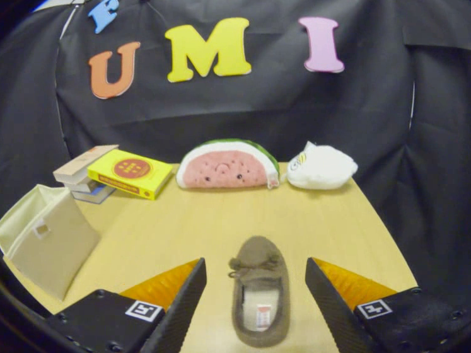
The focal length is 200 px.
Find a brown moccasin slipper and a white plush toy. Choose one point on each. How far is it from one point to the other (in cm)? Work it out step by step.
Brown moccasin slipper: pixel (259, 292), depth ~ 25.1 cm
White plush toy: pixel (322, 167), depth ~ 52.4 cm
Difference in the image plane ~ 27.4 cm
Depth difference = 52.4 - 25.1 = 27.3 cm
Distance = sqrt(difference in the image plane**2 + depth difference**2) = sqrt(27.4**2 + 27.3**2) = 38.7 cm
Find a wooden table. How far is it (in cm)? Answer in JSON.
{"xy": [205, 225], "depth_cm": 43.8}
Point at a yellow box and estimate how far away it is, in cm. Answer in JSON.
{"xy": [130, 173], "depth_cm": 54.8}
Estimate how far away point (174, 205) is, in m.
0.516
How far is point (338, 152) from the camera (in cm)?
54.3
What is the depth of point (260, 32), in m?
0.625
